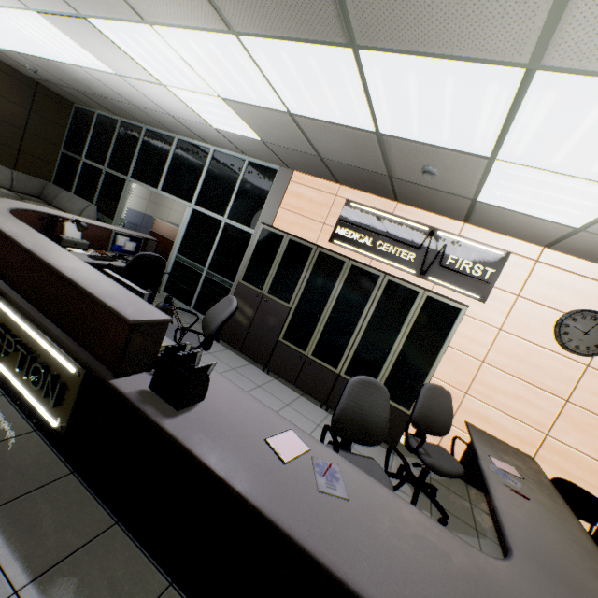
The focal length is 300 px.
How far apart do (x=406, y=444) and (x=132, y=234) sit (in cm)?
494

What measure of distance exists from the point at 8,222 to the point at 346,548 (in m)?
3.65

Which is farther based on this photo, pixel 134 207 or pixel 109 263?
pixel 134 207

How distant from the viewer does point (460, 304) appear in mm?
3768

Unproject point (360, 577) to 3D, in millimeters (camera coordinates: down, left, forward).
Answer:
(1231, -270, 1319)

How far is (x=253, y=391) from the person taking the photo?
4.15m

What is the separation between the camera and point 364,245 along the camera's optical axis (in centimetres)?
477

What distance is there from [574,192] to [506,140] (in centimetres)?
82

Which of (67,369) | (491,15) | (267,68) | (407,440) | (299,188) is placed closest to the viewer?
(491,15)

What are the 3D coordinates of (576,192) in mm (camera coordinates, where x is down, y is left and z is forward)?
(-850, -2228, 2396)

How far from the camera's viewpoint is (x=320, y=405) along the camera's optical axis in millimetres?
4543

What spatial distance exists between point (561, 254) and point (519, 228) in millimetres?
802

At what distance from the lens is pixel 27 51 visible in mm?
5043

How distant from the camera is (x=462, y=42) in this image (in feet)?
5.04

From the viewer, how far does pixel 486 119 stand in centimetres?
201

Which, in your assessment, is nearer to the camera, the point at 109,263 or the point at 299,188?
the point at 109,263

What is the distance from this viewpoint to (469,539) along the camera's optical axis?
306 centimetres

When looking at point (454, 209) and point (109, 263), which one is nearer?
point (454, 209)

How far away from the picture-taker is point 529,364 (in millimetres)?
3926

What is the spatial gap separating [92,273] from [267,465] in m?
1.95

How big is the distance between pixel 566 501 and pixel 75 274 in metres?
5.25

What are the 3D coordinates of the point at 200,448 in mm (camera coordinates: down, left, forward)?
(828, 548, 1661)

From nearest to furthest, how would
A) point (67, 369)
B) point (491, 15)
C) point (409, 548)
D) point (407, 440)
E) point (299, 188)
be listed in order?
point (491, 15) → point (409, 548) → point (67, 369) → point (407, 440) → point (299, 188)
